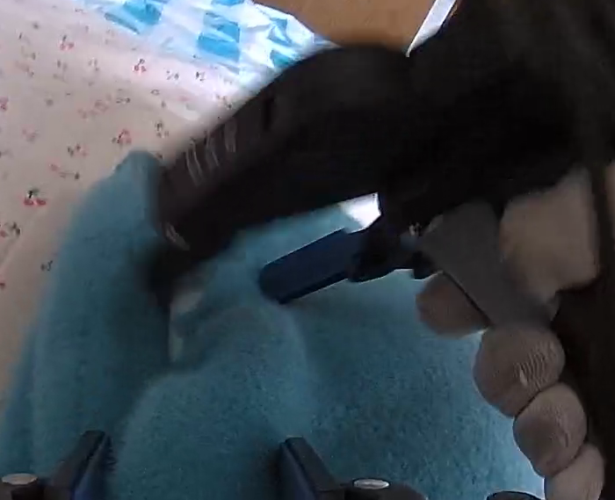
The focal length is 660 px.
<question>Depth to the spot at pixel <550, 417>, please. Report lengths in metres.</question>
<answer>About 0.143 metres.</answer>
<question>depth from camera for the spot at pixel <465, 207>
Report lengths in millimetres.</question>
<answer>About 178 millimetres.</answer>
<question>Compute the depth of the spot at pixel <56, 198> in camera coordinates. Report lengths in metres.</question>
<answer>About 0.325 metres.</answer>
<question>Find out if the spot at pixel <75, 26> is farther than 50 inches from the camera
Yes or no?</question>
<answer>No.</answer>
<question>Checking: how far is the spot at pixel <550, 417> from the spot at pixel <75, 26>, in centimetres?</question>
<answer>About 57.3 centimetres.</answer>
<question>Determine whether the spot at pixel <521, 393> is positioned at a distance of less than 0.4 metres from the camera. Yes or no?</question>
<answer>Yes.</answer>
